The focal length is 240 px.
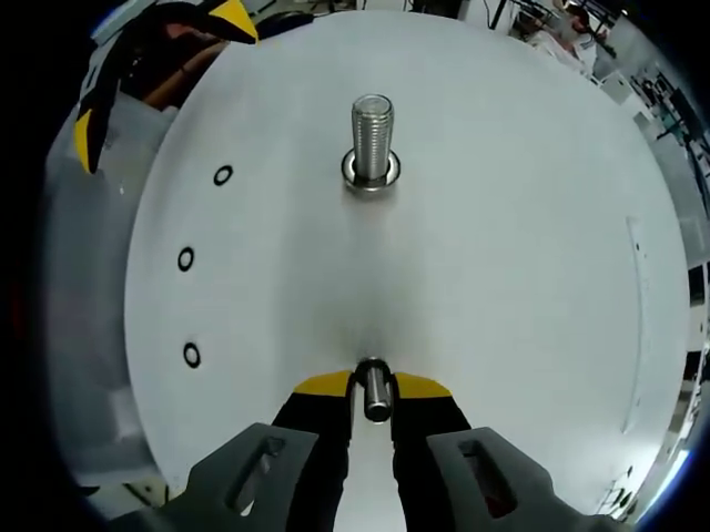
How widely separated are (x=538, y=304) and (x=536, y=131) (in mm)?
178

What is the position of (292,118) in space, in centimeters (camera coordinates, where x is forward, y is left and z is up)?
(16.2, 5.9, 12.9)

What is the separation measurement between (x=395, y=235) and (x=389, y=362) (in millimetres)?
75

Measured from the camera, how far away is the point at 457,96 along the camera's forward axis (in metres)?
0.165

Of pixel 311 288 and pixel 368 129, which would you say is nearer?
pixel 368 129

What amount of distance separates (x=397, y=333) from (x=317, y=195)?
0.099 meters

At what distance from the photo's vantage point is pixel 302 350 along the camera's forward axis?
0.129 metres

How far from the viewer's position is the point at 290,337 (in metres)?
0.131

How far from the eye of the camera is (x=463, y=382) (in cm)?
12.3

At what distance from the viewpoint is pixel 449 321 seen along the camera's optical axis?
0.428 feet

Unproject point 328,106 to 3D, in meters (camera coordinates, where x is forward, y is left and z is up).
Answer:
(0.163, 0.029, 0.139)

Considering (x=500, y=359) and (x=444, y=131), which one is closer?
(x=500, y=359)

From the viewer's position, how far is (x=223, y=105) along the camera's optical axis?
17.3 cm

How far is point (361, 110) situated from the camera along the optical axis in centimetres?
8.3

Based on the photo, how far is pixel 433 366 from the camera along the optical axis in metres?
0.126

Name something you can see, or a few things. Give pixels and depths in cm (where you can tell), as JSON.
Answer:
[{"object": "small silver steel bolt", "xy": [377, 402]}, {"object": "white counter", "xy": [499, 278], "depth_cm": 13.4}]

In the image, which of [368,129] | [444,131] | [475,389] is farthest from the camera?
[444,131]

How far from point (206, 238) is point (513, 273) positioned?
0.216m
